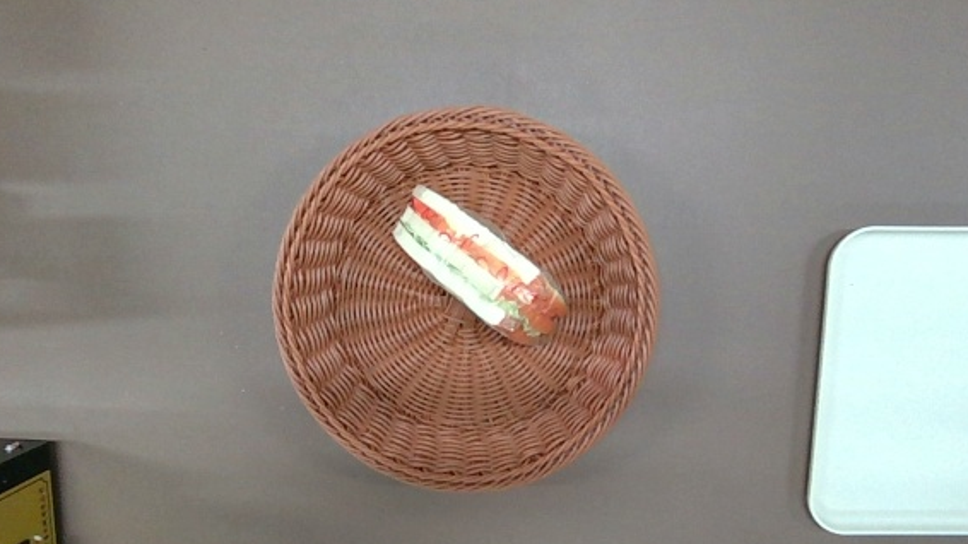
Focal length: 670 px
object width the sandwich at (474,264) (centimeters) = 5.1
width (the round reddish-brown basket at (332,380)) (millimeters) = 289
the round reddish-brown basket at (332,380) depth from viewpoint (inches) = 21.2
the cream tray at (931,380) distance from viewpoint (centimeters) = 56.1
